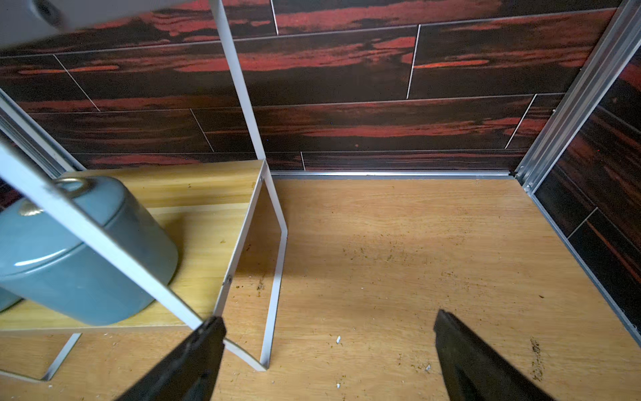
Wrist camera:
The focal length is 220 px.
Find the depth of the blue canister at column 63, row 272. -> 127mm
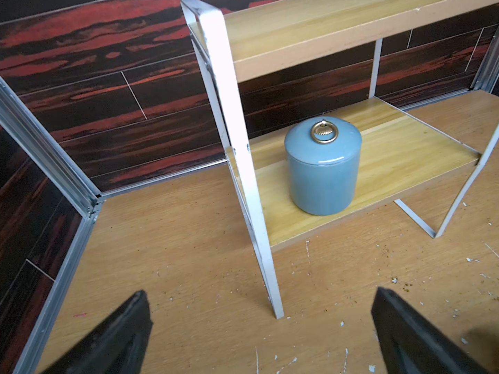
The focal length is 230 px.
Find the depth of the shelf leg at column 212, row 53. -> 121mm
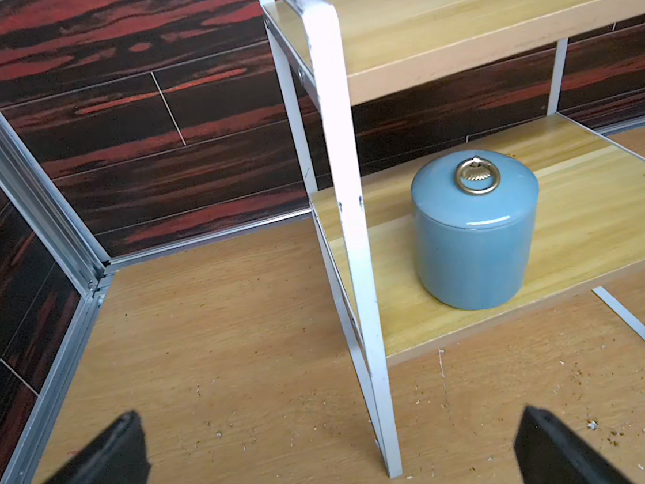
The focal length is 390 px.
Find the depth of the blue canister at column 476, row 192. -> 216mm
